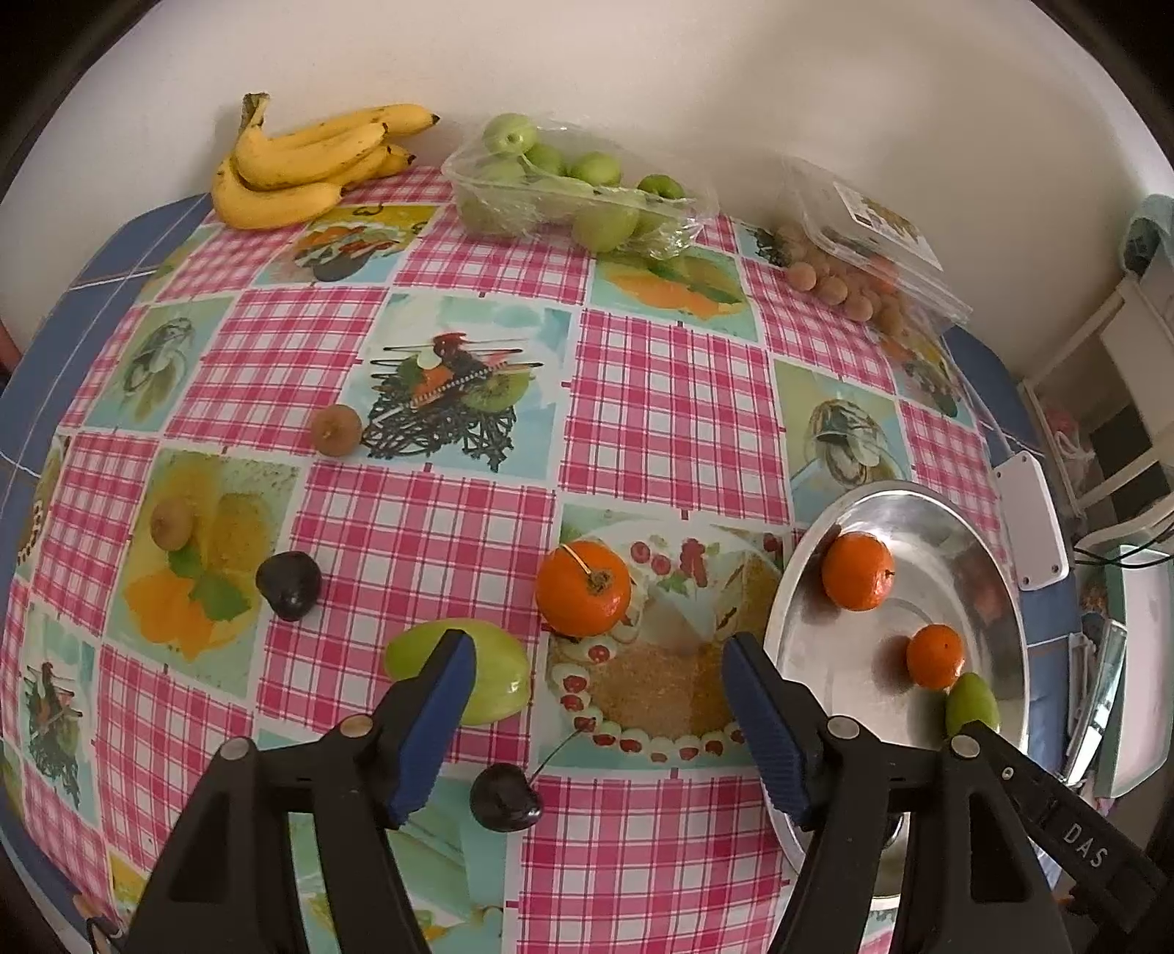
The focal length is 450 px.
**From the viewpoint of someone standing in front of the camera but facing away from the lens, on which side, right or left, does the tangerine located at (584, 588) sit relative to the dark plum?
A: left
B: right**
B

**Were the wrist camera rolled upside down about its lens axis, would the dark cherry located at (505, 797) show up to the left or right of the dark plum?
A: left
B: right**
A

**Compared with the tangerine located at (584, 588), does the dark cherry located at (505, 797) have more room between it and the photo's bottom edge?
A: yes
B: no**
B

